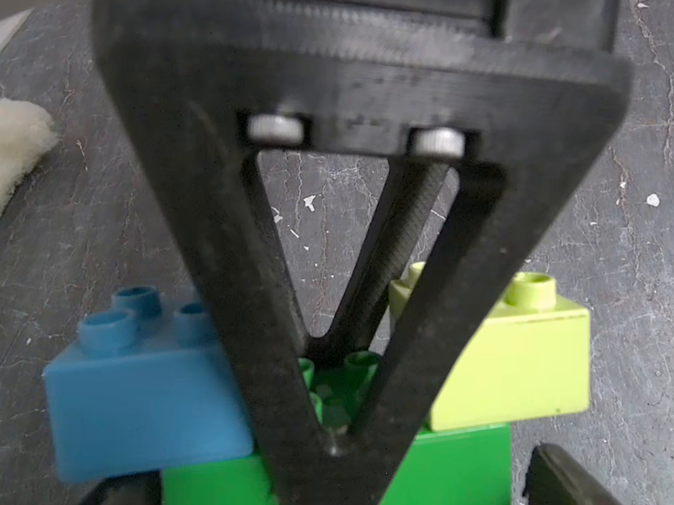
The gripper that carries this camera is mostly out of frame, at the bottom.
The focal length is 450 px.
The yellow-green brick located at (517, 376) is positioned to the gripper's right.
